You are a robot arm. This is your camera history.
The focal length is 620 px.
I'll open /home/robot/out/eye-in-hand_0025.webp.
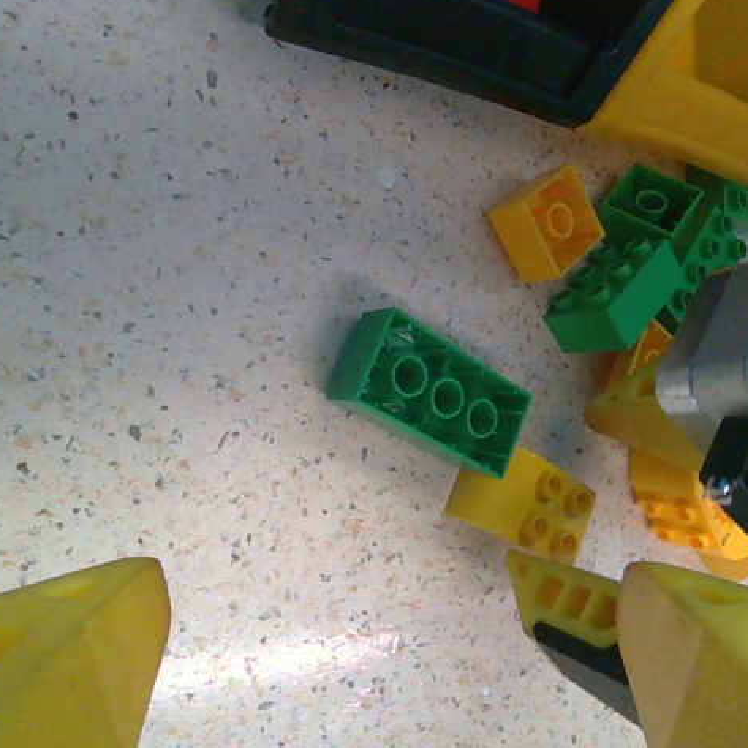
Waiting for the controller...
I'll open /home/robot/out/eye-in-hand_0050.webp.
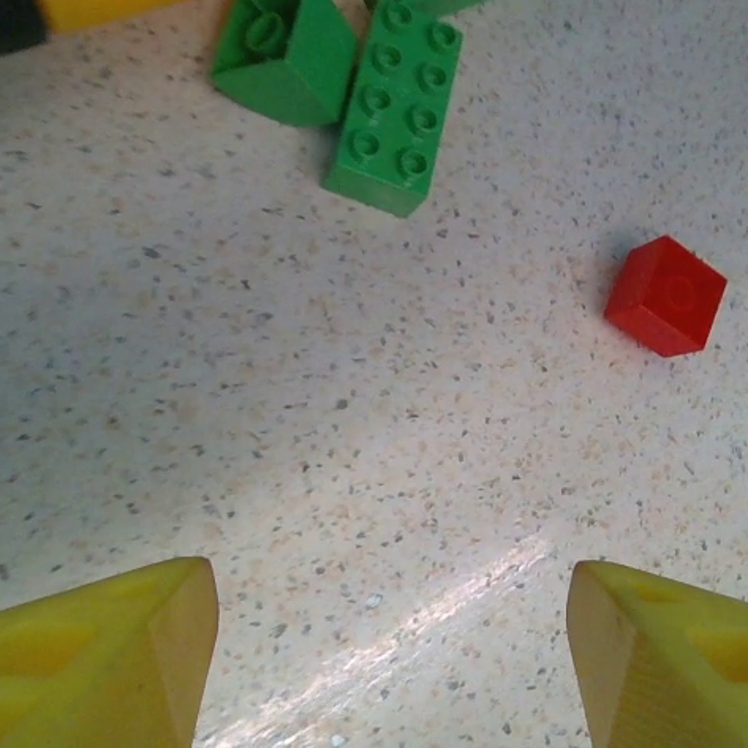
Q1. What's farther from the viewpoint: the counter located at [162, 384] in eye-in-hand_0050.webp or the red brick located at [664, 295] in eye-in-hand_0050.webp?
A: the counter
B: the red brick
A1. B

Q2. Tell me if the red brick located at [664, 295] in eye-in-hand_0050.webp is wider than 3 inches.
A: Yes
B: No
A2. B

